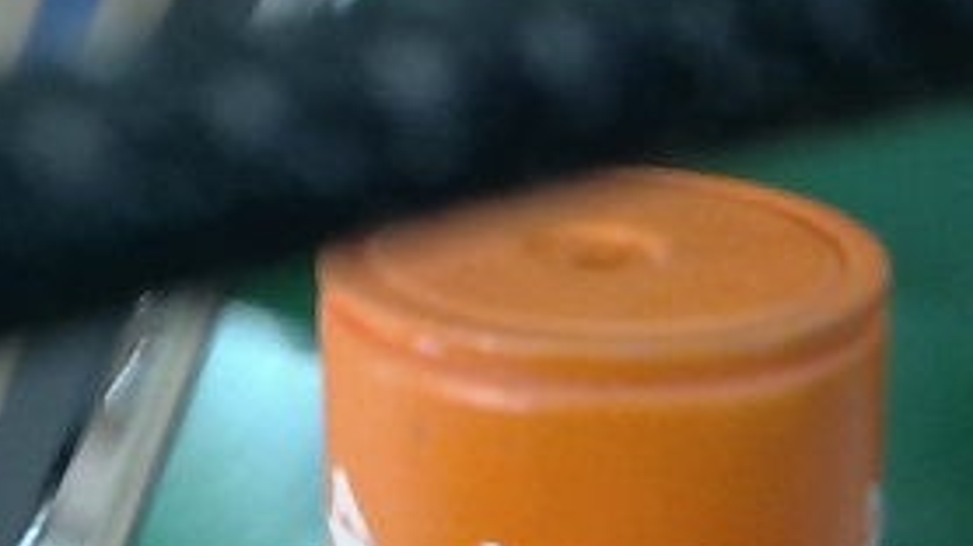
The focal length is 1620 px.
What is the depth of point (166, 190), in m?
0.164
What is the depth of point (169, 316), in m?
0.220
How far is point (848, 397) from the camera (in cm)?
11.7
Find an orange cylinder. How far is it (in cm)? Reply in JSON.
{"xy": [607, 386], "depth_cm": 11.1}
